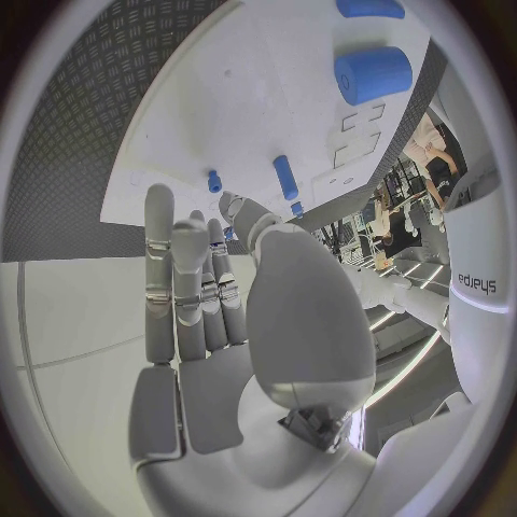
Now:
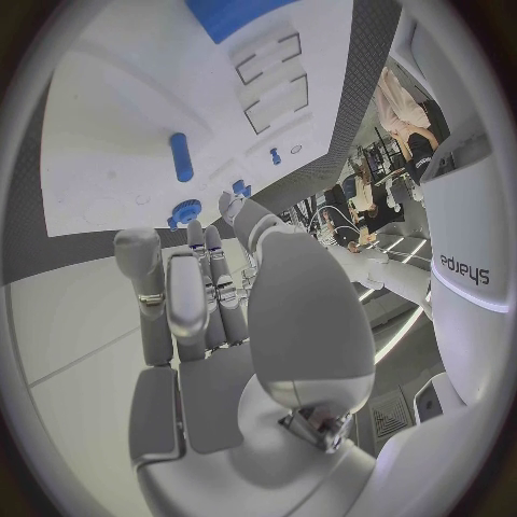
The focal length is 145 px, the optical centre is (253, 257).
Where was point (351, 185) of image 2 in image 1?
[371, 209]
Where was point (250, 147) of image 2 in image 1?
[317, 175]
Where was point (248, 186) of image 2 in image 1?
[302, 207]
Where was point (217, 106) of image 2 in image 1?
[315, 140]
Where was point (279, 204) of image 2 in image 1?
[315, 225]
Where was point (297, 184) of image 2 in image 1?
[334, 209]
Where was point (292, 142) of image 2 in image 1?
[347, 175]
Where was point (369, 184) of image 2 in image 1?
[388, 209]
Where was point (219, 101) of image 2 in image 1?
[318, 137]
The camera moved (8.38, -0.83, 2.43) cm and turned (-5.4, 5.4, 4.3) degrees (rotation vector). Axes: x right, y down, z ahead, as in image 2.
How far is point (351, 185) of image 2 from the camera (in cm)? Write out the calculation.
Same point in image 1: (371, 209)
Lens distortion: too large to triangulate
Depth by eye: about 187.2 cm
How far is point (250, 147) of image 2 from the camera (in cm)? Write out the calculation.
Same point in image 1: (317, 175)
Lens distortion: too large to triangulate
Depth by eye: about 18.1 cm
